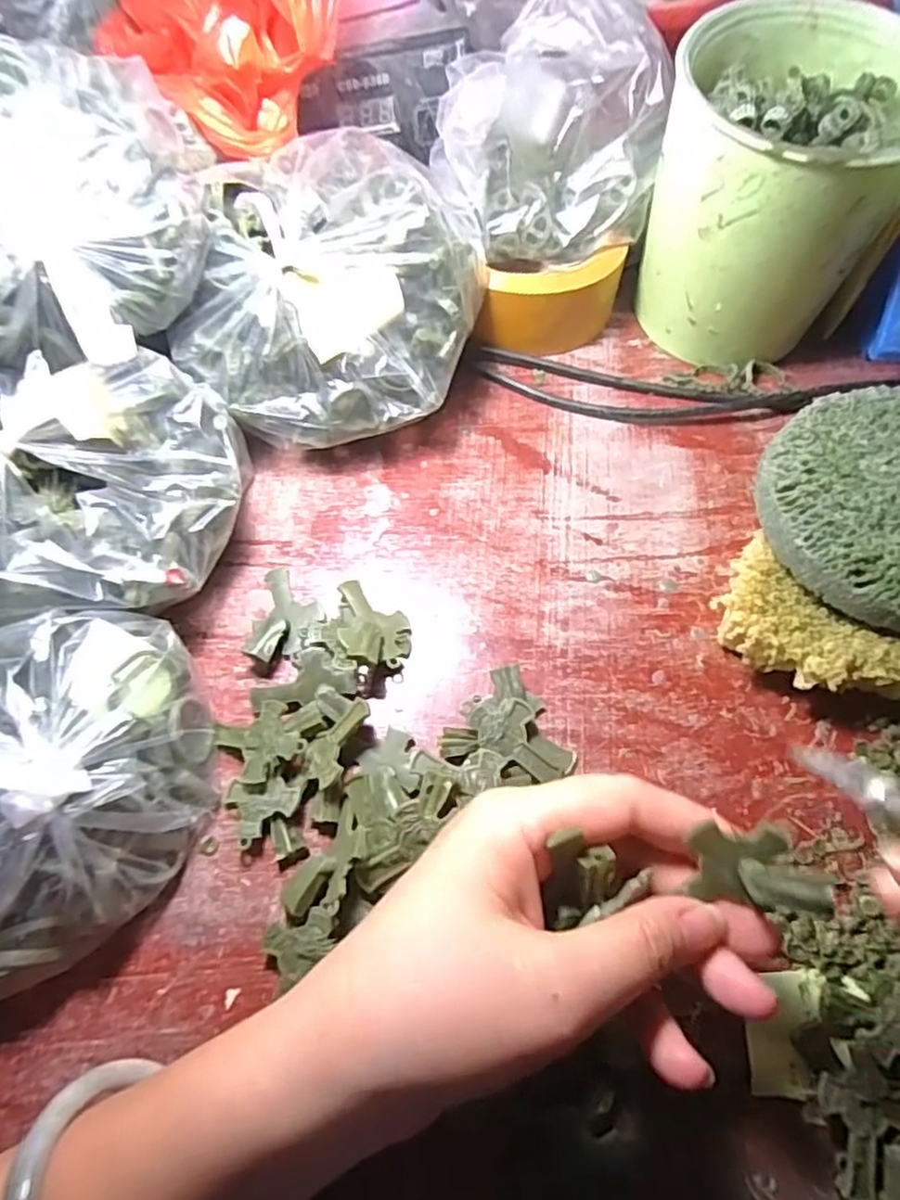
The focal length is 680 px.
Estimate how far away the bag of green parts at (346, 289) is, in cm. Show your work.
Opposite edges: (328, 130), (328, 448)
Physical size ≈ 15.1 cm
Size in pixels = 448 - 130 = 318 px
Depth = focal length * physical size / size in pixels = 680 * 15.1 / 318 = 32.3 cm
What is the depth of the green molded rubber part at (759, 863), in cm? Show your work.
Opposite edges: (685, 885), (835, 898)
Physical size ≈ 4.4 cm
Size in pixels = sqrt((835 - 685)^2 + (898 - 885)^2) = 151 px
Depth = focal length * physical size / size in pixels = 680 * 4.4 / 151 = 19.8 cm
